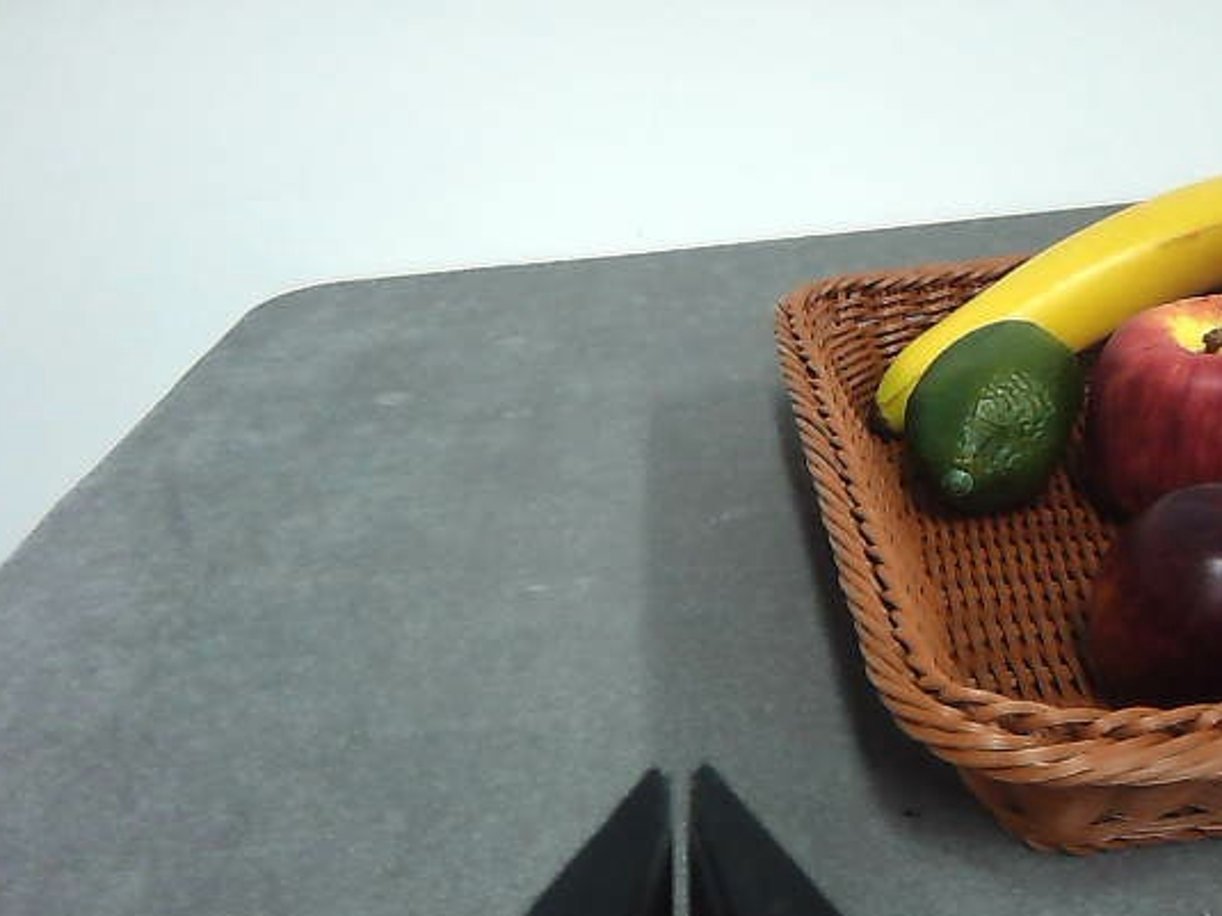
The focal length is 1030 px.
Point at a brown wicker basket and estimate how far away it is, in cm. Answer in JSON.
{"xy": [967, 604], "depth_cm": 32.8}
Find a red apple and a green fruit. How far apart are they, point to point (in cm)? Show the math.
Red apple: pixel (1204, 389), depth ≈ 30.8 cm
Green fruit: pixel (997, 400), depth ≈ 34.0 cm
Offset in the image plane ≈ 5.1 cm
Depth offset = 34.0 − 30.8 = 3.2 cm
Total distance = √(offset in the image plane² + depth offset²) = √(5.1² + 3.2²) = 6.0 cm
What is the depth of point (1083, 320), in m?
0.40
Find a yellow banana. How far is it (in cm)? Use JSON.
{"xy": [1209, 234], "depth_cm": 37.7}
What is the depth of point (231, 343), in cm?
63.6
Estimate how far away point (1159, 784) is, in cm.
22.4
